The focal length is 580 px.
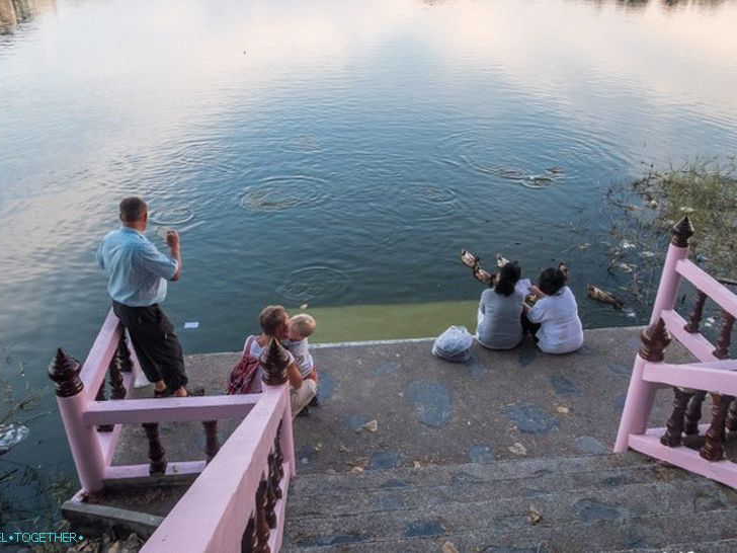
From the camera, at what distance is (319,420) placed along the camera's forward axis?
5.84m

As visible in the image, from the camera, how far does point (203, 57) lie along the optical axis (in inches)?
1081

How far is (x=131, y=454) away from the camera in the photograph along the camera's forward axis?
5.29 metres

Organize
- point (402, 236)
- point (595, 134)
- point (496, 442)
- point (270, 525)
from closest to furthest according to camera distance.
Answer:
point (270, 525), point (496, 442), point (402, 236), point (595, 134)

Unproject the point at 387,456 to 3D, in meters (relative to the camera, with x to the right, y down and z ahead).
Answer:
(0.17, 1.66, 5.40)

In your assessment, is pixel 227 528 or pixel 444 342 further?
pixel 444 342

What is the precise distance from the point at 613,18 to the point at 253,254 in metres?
32.6

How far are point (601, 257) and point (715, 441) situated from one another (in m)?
7.92

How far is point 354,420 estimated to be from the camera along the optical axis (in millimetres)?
5838

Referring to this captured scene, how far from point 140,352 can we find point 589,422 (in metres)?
4.42

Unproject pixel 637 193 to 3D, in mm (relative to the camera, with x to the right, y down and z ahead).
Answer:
(6597, -2026, 14238)

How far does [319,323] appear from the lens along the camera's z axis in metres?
9.65

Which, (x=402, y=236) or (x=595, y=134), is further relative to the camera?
(x=595, y=134)

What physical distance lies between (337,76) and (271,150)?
8.90m

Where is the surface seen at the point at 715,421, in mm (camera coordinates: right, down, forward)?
(2450, 1026, 4093)

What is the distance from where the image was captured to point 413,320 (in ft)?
32.2

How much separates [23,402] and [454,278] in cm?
726

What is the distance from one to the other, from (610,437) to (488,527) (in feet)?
7.67

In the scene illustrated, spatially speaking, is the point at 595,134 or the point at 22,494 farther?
the point at 595,134

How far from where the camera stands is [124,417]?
4051 mm

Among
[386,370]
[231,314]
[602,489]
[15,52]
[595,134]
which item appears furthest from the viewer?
[15,52]

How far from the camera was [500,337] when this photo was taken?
6862 millimetres

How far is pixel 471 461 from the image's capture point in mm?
5349
